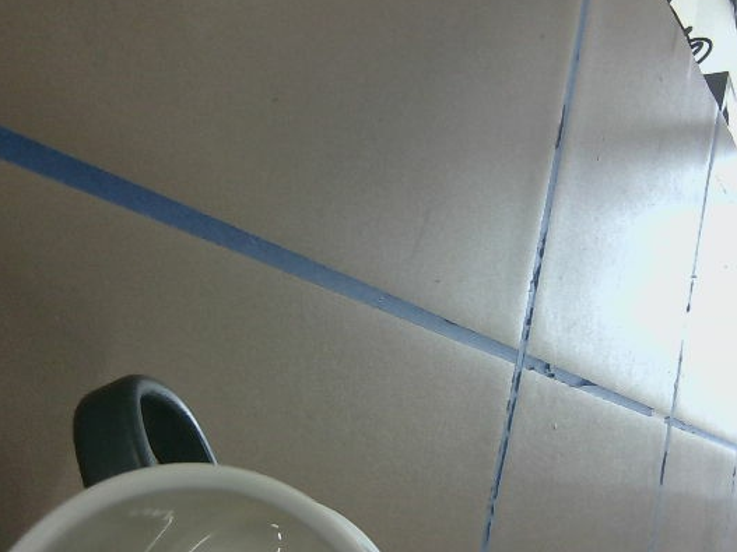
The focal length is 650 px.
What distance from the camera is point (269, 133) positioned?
0.940 ft

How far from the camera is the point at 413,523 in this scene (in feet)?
1.251

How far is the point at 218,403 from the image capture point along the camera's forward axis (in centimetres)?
27.2

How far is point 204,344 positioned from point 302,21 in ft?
0.500

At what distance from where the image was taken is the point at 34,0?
0.211 metres

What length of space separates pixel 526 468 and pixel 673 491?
39.5cm

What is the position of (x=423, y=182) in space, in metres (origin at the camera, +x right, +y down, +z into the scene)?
(0.031, -0.053, 0.372)

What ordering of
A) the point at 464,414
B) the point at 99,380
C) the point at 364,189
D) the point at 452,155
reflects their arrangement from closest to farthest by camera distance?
1. the point at 99,380
2. the point at 364,189
3. the point at 452,155
4. the point at 464,414

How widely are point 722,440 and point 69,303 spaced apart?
0.978 meters

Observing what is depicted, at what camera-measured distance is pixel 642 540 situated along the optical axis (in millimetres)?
701

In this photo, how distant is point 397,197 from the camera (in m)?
0.355

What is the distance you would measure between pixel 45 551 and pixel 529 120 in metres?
0.406

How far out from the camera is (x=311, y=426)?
12.34 inches

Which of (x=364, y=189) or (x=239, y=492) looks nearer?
(x=239, y=492)

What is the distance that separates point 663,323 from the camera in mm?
709

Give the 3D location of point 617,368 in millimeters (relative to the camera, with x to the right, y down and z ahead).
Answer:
(234, 87, 613)

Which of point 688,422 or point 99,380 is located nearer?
point 99,380

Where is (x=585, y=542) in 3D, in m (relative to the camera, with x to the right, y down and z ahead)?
(0.195, 0.241, 0.580)

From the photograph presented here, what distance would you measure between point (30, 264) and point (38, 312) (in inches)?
0.63

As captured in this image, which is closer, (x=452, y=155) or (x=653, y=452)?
(x=452, y=155)

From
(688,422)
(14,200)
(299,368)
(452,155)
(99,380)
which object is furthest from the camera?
(688,422)

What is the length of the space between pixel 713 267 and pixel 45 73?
33.42 inches

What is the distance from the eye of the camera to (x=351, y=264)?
0.330 metres
